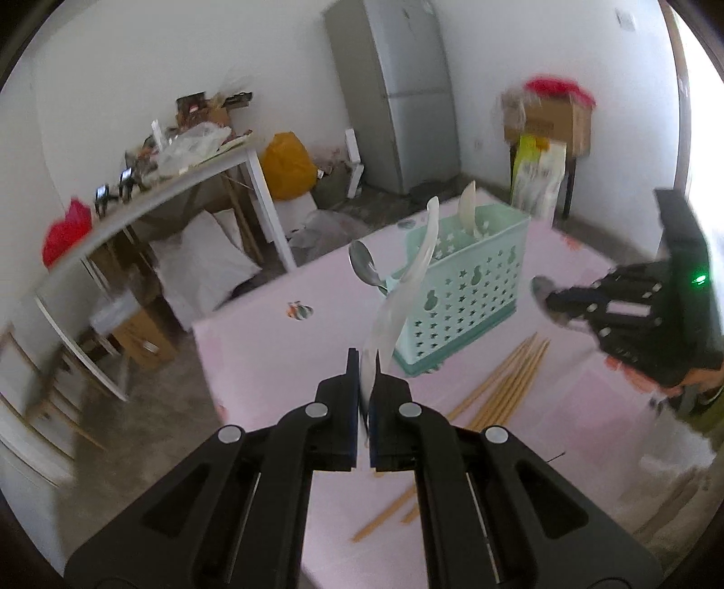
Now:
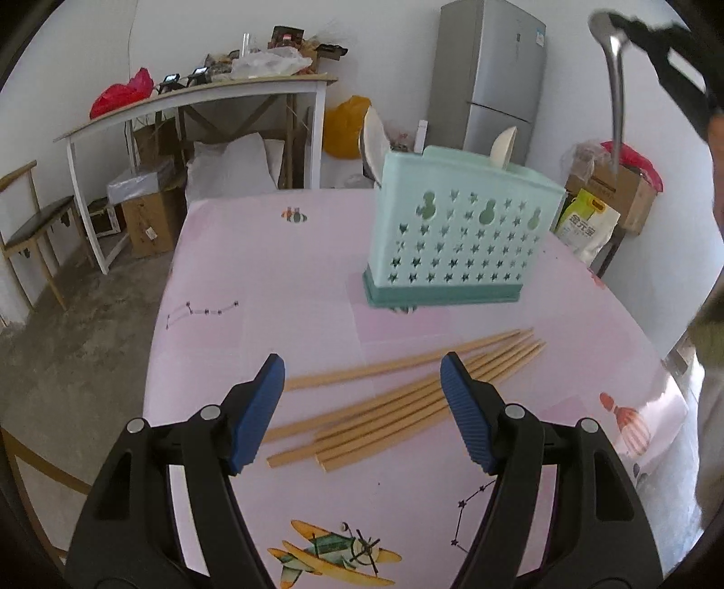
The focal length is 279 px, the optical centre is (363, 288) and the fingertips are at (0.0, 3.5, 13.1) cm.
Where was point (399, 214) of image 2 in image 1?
[412, 316]
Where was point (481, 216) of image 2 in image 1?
[472, 281]
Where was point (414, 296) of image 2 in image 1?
[438, 355]
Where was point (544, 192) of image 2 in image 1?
[515, 233]
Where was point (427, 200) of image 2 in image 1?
[430, 296]
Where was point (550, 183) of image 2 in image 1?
[517, 222]
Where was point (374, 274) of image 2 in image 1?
[405, 357]
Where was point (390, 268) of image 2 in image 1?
[416, 349]
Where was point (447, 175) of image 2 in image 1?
[439, 272]
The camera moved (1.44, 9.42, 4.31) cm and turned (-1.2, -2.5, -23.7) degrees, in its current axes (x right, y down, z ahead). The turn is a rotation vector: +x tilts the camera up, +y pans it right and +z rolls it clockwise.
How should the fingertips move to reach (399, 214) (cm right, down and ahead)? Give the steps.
In image 1: (412, 316)
Lens distortion: small
With the camera's turn undone = (412, 316) rotated by (1.2, 2.5, 23.7) degrees = (410, 330)
Disparity in y = 330 - 214 = 116 px
Pixels from centre = 330 - 288 = 42 px
Depth = (focal length * move down - pixels from centre * move ahead) / disparity = (279 * 9.42 - 42 * 4.31) / 116 = (2628.18 - 181.02) / 116 = 2447.16 / 116 = 21.1 cm
Right of the camera ≈ 2.8 cm
Down from the camera ≈ -5.8 cm
Offset = (right, down, depth) - fingertips = (2.8, -5.8, 21.1) - (0.0, 3.5, 13.1) = (2.8, -9.3, 8.0) cm
Would the fingertips close on that exact spot? no
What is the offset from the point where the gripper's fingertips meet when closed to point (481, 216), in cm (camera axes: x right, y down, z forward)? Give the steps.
In image 1: (472, 281)
Lens distortion: too large to triangulate
Depth ≈ 21.6 cm
Right of the camera ≈ 10.0 cm
Down from the camera ≈ -6.1 cm
Offset = (right, down, depth) - fingertips = (10.0, -6.1, 21.6) - (0.0, 3.5, 13.1) = (10.0, -9.6, 8.5) cm
Would the fingertips close on that exact spot? no
